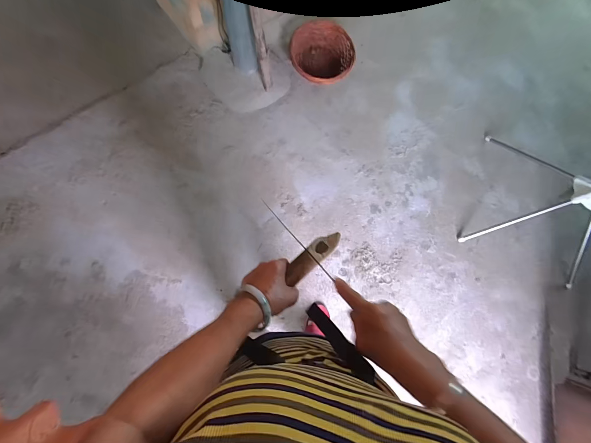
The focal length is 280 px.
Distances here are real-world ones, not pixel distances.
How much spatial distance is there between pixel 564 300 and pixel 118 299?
2131 mm

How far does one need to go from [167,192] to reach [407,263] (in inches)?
47.38

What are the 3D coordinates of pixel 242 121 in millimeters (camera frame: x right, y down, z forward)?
(-252, -481, 1329)

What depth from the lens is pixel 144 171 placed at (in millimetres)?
1296

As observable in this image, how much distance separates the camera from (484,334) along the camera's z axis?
134.0cm

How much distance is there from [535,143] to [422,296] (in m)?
0.969

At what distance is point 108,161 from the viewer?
1.299m

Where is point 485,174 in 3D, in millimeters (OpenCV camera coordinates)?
(986, -241, 1431)

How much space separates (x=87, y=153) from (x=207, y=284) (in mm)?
834

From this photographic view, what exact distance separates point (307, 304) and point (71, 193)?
3.948 feet

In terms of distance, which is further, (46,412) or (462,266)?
(462,266)

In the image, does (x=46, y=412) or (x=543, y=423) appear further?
(x=543, y=423)

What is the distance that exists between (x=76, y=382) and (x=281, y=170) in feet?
4.263

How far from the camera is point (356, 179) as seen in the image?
1387 mm

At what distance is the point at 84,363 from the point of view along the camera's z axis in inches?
47.33

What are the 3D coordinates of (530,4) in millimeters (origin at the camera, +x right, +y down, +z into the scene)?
(1170, -1079, 1373)

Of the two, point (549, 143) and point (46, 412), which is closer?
point (46, 412)

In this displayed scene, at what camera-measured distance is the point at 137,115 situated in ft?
4.248

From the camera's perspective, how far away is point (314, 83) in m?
1.366

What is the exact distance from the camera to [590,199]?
1.099 m

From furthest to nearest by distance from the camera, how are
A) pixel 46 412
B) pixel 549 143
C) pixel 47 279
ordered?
pixel 549 143, pixel 47 279, pixel 46 412

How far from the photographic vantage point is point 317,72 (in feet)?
4.608

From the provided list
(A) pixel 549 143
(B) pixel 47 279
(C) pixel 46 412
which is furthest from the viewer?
(A) pixel 549 143
